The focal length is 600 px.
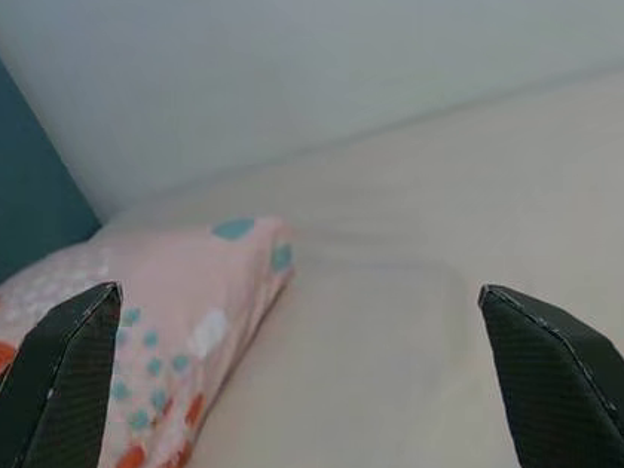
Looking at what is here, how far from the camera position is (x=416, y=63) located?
2.668 feet

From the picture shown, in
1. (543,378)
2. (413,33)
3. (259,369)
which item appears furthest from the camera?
(413,33)

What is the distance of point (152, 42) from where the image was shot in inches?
32.73

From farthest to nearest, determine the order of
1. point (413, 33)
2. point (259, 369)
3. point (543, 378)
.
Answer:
point (413, 33), point (259, 369), point (543, 378)

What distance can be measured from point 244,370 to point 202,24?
503 millimetres

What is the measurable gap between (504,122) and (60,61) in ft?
2.08

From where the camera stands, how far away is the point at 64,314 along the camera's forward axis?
9.3 cm

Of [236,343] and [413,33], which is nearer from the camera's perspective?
[236,343]

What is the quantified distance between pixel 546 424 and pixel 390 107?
30.80 inches

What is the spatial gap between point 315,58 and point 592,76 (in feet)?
1.17

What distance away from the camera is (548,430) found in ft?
0.30

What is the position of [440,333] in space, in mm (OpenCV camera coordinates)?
(100, 78, 489)

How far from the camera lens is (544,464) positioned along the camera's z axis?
0.306 ft

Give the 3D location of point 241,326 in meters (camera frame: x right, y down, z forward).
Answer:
(-0.065, 0.083, 0.544)

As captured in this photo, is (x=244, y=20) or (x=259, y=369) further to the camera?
(x=244, y=20)

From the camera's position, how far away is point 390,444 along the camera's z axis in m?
0.41

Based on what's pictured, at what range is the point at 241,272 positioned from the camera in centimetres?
56.1

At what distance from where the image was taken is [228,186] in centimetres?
89.8

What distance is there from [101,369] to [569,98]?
2.646 feet

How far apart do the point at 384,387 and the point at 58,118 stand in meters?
0.71

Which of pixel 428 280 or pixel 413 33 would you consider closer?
pixel 428 280

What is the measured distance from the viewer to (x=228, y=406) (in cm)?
49.8

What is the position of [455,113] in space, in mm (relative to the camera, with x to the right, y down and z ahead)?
(195, -166, 846)
